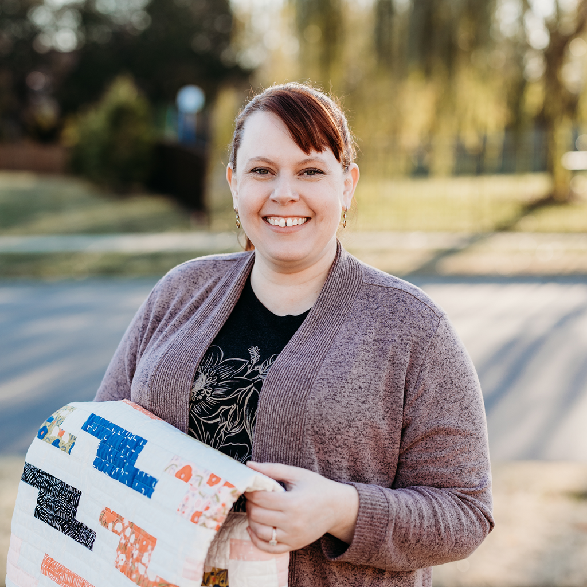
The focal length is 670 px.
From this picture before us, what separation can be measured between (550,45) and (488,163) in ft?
14.3

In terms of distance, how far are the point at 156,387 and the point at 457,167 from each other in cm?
2294

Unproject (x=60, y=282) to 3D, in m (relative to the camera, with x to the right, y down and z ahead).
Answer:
(-3.26, -0.15, 9.38)

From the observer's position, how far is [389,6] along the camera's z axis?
11.2m

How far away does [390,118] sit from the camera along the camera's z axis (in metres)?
12.5

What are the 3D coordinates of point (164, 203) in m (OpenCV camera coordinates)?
(-3.51, -2.45, 18.28)

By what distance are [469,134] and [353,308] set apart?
1178 cm

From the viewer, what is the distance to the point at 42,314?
25.2 feet

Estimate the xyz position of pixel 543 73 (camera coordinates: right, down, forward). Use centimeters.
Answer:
(493, -434, 1323)

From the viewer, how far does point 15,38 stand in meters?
34.7

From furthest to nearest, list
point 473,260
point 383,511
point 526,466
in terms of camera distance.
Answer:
point 473,260, point 526,466, point 383,511

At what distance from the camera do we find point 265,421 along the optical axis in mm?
1461

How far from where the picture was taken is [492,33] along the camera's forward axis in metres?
10.8

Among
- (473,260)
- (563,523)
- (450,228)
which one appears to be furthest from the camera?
(450,228)

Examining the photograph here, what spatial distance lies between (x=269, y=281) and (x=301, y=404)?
15.3 inches

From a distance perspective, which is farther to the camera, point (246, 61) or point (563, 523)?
point (246, 61)

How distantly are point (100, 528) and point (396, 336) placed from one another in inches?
29.5

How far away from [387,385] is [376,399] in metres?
0.04

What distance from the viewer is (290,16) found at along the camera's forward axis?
11570mm

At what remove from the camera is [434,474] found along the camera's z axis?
146cm

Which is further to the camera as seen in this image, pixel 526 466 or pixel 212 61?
pixel 212 61

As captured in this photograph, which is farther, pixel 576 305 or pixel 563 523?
pixel 576 305

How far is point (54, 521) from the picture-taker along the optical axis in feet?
4.86
